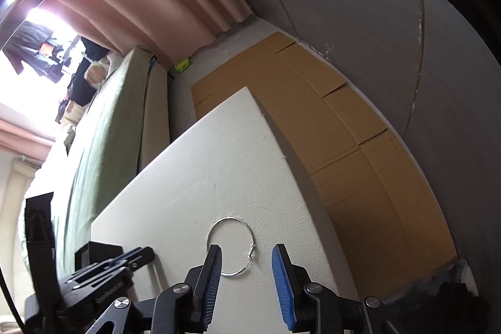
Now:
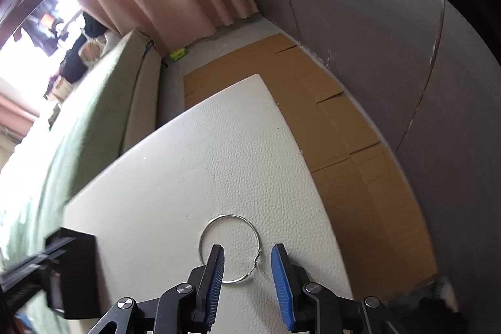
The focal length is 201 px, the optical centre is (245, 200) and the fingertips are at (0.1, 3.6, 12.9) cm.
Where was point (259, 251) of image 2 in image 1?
[253, 246]
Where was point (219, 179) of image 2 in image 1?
[219, 188]
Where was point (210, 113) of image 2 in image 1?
[209, 129]
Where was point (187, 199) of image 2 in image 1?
[195, 208]
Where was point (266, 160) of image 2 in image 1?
[256, 167]
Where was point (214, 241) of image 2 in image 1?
[217, 242]
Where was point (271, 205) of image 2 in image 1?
[261, 206]
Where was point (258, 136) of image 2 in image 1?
[249, 147]
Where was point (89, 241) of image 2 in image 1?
[115, 251]
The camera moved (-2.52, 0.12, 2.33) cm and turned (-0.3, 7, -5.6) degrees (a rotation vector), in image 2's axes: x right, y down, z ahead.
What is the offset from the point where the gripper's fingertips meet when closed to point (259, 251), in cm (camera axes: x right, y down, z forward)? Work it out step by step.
Same point in image 1: (253, 246)
Lens distortion: small
With the camera's turn undone = (253, 246) rotated by (0.3, -7, 5.6) degrees = (224, 244)
Shift in x = 224 - 259 = -35 px
Pixels from centre = 224 - 245 = -21 px
Depth = (focal length * move right - pixels from centre * move ahead) / shift = (201 * (-2.52) - (-21) * 2.33) / (-35) = (-506.52 - (-48.93)) / (-35) = -457.59 / (-35) = 13.1 cm
Right of the camera ~ 1.0 cm
Down from the camera ~ 3.5 cm
Offset = (right, down, depth) - fingertips = (1.0, 3.5, 13.1) - (0.1, 3.6, 12.9) = (0.9, -0.1, 0.2) cm
Is that point where the fingertips would close? yes
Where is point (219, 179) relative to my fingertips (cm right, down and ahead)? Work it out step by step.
Same point in image 1: (219, 188)
Lens distortion: small
With the camera's turn undone = (219, 188) rotated by (0.3, -7, 5.6) degrees = (195, 183)
Shift in x = 195 - 219 = -24 px
Pixels from centre = 195 - 245 = -50 px
Depth = (focal length * move right - pixels from centre * move ahead) / shift = (201 * (-2.52) - (-50) * 2.33) / (-24) = (-506.52 - (-116.5)) / (-24) = -390.02 / (-24) = 16.3 cm
Right of the camera = (x - centre x) * depth / focal length = (219 - 245) * 16.3 / 201 = -2.1 cm
Down from the camera = (y - centre y) * depth / focal length = (179 - 200) * 16.3 / 201 = -1.7 cm
Offset = (right, down, depth) - fingertips = (-2.1, -1.7, 16.3) - (0.1, 3.6, 12.9) = (-2.2, -5.3, 3.4) cm
Is that point where the fingertips would close? no
